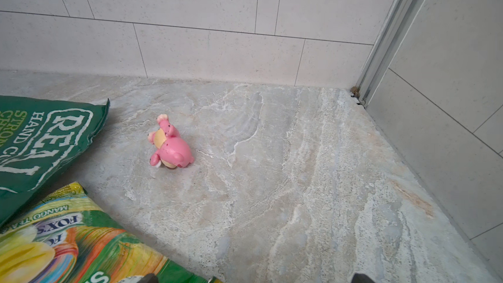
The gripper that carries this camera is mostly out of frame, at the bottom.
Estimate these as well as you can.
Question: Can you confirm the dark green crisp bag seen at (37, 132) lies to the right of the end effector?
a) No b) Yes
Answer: a)

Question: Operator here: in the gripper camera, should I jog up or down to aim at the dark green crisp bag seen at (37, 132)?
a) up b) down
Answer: a)

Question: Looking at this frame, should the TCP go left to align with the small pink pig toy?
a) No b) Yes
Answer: b)

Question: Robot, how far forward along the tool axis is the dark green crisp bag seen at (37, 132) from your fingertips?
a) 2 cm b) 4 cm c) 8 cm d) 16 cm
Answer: d)

